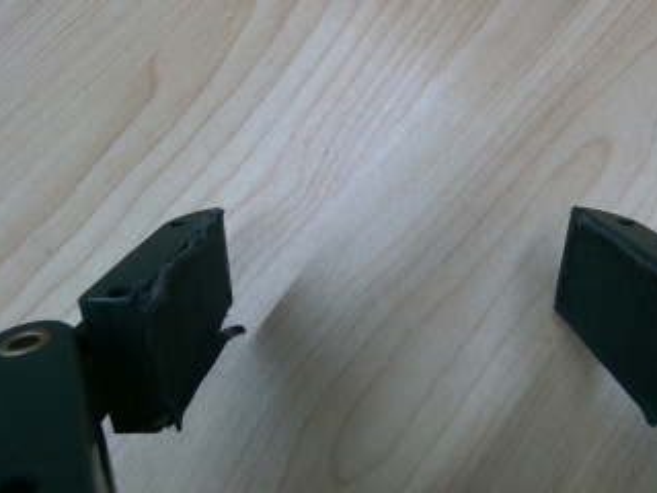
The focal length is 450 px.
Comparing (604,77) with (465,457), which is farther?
(604,77)

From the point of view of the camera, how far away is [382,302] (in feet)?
0.350

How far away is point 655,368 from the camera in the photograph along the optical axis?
58 mm

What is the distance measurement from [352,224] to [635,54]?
0.299 feet

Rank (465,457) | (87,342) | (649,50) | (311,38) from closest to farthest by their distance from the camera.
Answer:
(87,342) < (465,457) < (649,50) < (311,38)

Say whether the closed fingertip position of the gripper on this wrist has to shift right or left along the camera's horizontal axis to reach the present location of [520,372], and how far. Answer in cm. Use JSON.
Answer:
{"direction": "right", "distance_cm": 2.3}

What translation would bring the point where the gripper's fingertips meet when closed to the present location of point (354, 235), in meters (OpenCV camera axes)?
(-0.012, -0.009, 0.003)

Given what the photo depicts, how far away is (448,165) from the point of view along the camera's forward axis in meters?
0.116

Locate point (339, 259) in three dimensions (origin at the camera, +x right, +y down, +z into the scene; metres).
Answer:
(0.003, 0.003, 0.113)

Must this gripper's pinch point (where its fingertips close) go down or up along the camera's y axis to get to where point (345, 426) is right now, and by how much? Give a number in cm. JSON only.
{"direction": "down", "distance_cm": 3.3}

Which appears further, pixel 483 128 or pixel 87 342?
pixel 483 128

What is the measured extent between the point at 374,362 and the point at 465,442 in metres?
0.026

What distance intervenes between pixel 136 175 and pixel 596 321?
4.93 inches

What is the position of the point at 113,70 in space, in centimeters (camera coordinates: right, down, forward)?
(-7.2, -5.9, 15.4)

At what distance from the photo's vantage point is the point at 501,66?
12.3 cm

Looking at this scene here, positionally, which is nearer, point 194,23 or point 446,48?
point 446,48

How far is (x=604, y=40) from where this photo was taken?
0.119 m

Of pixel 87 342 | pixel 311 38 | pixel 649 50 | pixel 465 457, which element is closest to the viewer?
pixel 87 342

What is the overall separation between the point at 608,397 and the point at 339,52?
0.117 meters

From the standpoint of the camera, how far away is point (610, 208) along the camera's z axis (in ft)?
0.336

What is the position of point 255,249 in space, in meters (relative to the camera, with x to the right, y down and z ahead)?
(-0.019, 0.001, 0.119)

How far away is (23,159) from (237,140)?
72 mm

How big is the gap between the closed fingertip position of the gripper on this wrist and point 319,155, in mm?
41

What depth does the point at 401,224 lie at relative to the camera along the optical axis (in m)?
0.113

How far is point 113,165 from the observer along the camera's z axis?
0.139 meters

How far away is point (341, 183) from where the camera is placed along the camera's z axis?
0.395 ft

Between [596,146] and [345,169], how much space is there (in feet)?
0.214
